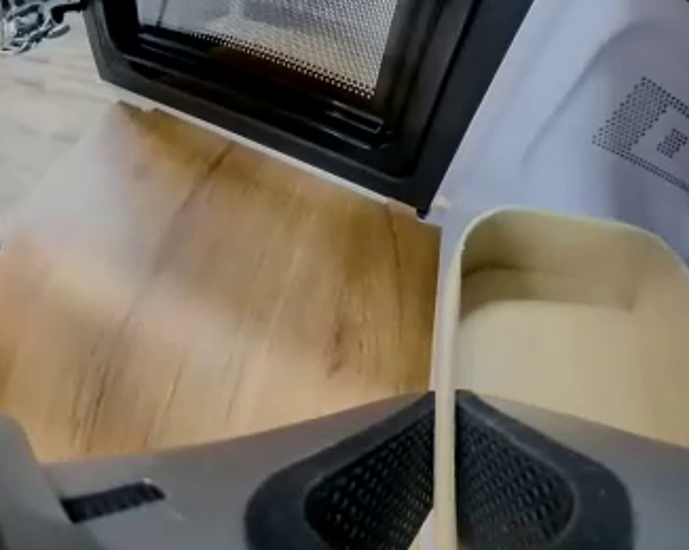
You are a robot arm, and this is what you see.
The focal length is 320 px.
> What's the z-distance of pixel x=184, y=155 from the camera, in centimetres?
25.1 cm.
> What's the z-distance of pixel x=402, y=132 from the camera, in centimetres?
18.1 cm.
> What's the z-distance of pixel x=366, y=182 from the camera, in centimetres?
22.6 cm.
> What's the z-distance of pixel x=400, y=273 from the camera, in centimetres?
21.7 cm.
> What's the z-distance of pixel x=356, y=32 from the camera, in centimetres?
15.3 cm.
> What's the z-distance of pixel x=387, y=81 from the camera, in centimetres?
16.6 cm.
